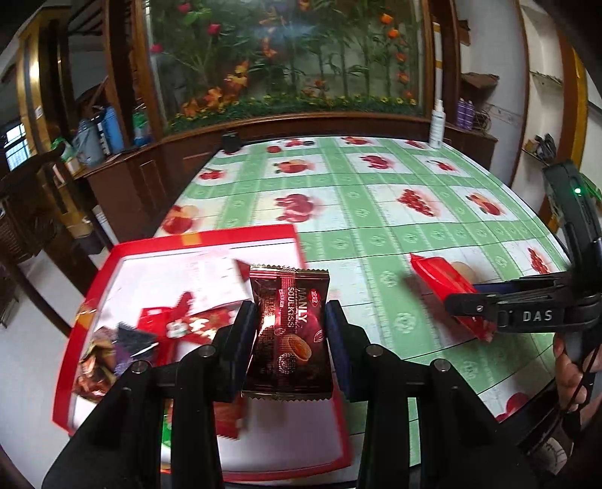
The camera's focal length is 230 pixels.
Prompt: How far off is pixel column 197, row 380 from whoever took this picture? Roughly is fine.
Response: 61 millimetres.

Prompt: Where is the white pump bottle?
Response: The white bottle is at the far edge of the table with the checked cover.

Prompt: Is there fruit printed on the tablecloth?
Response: Yes, the tablecloth has pictures of red fruit on it.

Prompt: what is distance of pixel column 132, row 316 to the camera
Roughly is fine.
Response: 209 millimetres.

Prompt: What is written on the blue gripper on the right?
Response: That gripper is black, and it reads DAS.

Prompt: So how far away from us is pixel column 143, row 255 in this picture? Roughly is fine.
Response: 282 millimetres.

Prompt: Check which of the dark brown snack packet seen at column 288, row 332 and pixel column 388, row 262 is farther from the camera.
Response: Pixel column 388, row 262.

